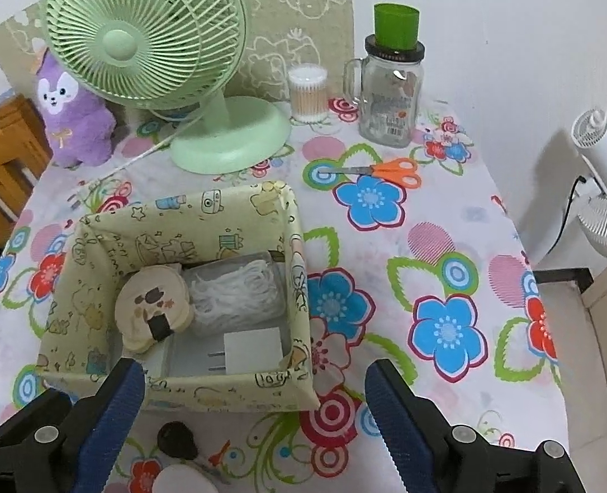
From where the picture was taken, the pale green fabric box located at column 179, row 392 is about 18 cm away.
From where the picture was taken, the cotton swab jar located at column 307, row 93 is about 44 cm away.
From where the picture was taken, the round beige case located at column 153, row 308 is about 27 cm away.
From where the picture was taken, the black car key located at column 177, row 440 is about 24 cm away.
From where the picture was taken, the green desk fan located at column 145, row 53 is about 25 cm away.
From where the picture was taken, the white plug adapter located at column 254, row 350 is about 26 cm away.
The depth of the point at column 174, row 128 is 51 cm.
